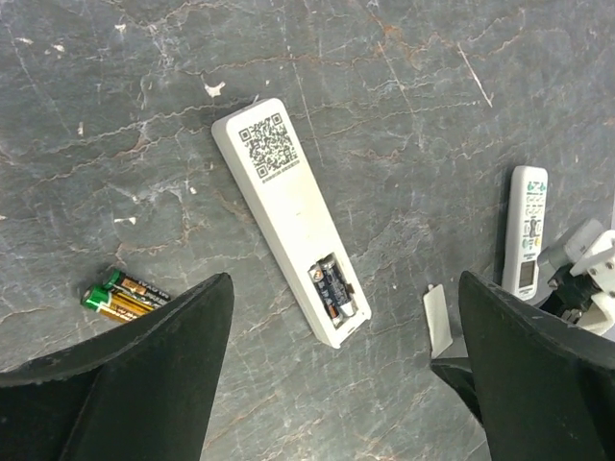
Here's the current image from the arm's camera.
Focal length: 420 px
> If I'm looking through this camera, how far away is point (602, 68)?
about 0.487 m
> what depth is point (343, 40) at
about 0.256 m
> Given point (239, 73) and point (450, 34), return the one closer to the camera.
point (239, 73)
> From point (426, 320), how far is point (343, 40)?
about 0.221 m
> distance camera point (263, 265)
about 0.242 m
> what is distance of point (426, 320) to the camera
about 0.335 m
